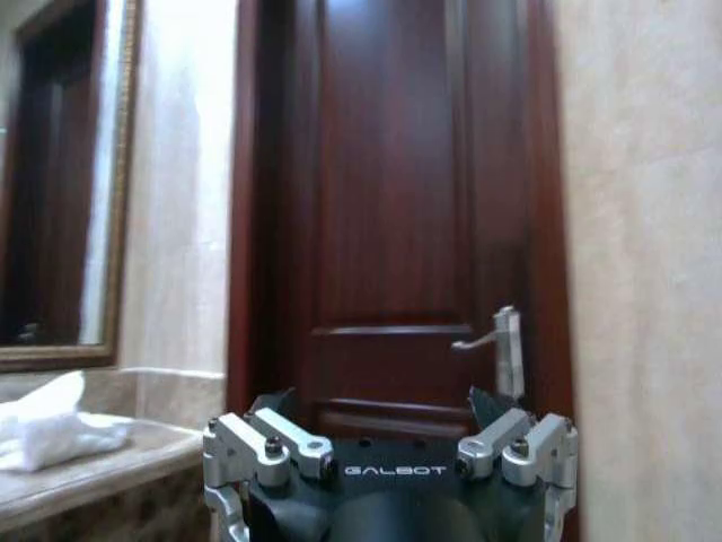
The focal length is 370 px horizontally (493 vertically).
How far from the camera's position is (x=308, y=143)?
40.11 inches

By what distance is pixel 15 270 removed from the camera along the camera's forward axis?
1.58 m

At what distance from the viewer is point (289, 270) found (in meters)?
1.01

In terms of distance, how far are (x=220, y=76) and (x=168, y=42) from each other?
290 mm

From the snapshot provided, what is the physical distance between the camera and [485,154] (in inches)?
31.59

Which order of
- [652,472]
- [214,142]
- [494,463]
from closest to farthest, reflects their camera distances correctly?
[494,463] < [652,472] < [214,142]

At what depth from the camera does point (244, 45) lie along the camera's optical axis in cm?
100.7

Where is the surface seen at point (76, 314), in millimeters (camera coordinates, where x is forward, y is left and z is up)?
(1270, 1009, -94)

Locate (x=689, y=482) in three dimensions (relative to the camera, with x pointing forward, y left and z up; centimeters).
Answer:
(54.9, -49.1, -23.0)

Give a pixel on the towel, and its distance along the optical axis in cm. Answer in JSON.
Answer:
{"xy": [45, 429], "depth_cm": 69.2}

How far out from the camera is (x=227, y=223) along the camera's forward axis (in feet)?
3.34

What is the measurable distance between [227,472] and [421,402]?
71.0cm

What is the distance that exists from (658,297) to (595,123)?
24.5 centimetres

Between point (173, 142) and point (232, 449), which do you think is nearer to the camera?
point (232, 449)

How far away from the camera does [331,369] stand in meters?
0.92

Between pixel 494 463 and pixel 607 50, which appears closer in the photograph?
pixel 494 463

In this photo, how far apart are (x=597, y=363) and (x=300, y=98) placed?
34.40 inches

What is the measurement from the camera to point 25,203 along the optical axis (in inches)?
63.65
